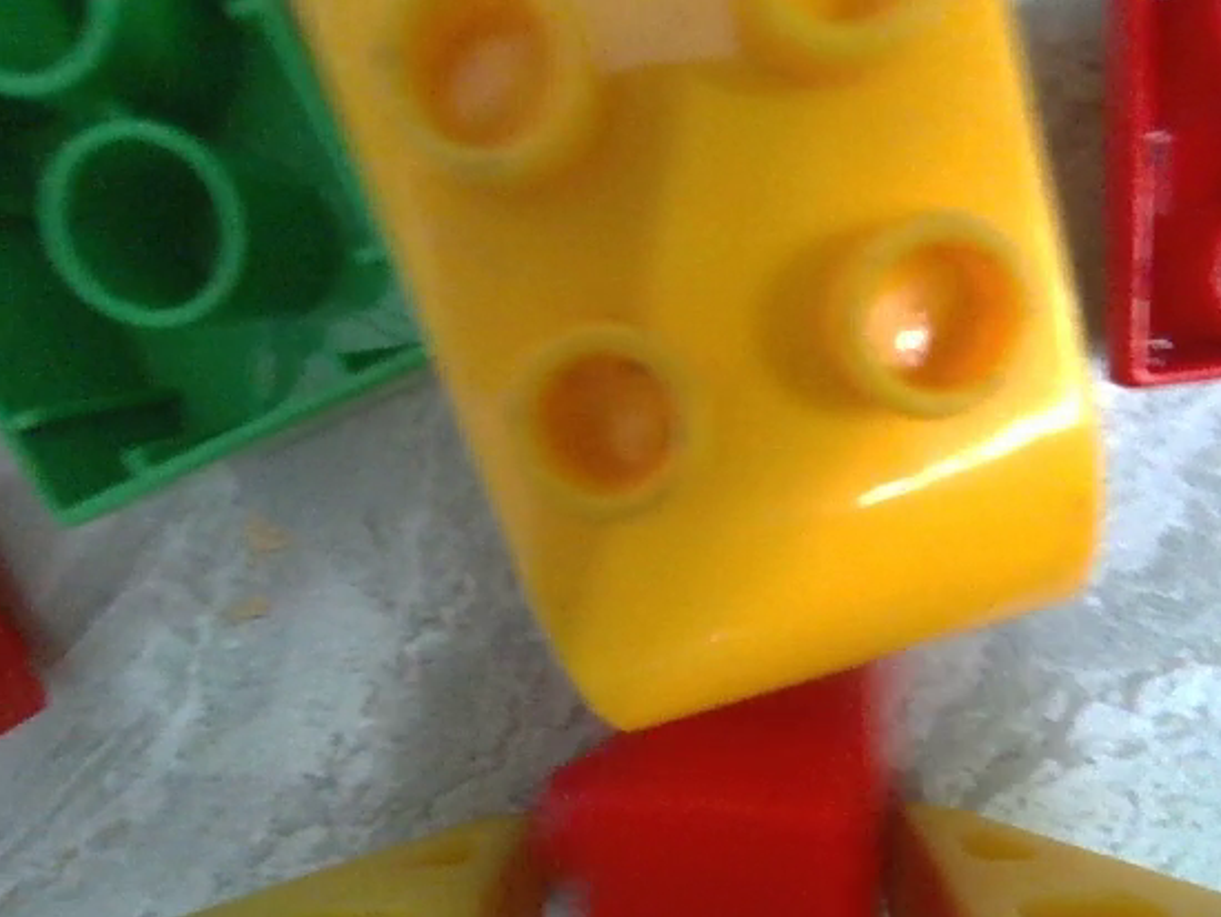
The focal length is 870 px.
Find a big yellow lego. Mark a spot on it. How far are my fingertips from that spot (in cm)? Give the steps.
Where the fingertips would meet: at (715, 855), depth ≈ 9.3 cm
Big yellow lego: at (729, 247), depth ≈ 4.3 cm
Ahead = object depth − fingertip depth = 4.3 − 9.3 = -5.0 cm
Right of the fingertips ≈ 0.0 cm
Down from the fingertips ≈ -4.9 cm
Distance = √(ahead² + right² + down²) = √((-5.0)² + 0.0² + (-4.9)²) = 7.0 cm
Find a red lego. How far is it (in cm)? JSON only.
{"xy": [720, 835], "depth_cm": 7.1}
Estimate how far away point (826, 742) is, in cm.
7.7
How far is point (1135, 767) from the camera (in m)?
0.091
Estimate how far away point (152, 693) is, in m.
0.089
